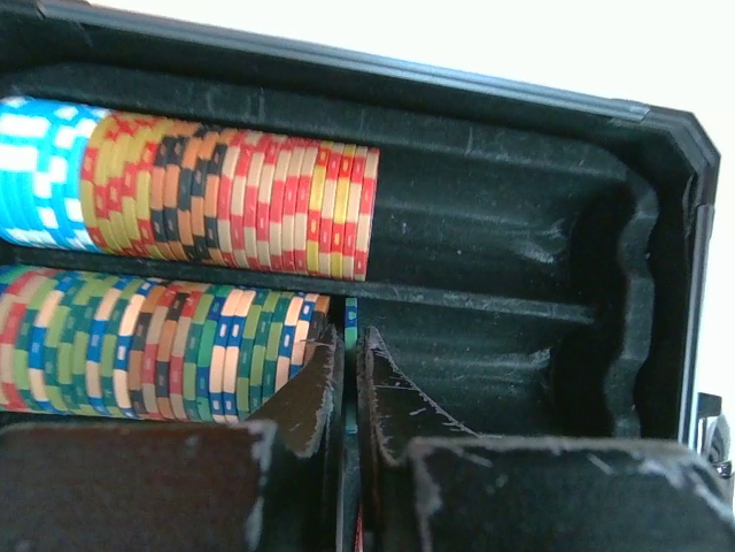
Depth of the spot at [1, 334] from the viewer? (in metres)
I'd estimate 0.116 metres.
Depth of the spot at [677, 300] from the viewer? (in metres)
I'd estimate 0.150 metres.
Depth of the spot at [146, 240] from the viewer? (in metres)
I'd estimate 0.129 metres.
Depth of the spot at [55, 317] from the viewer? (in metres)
I'd estimate 0.120 metres.
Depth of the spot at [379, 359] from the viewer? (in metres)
I'd estimate 0.114 metres.
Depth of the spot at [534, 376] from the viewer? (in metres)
I'd estimate 0.181 metres.
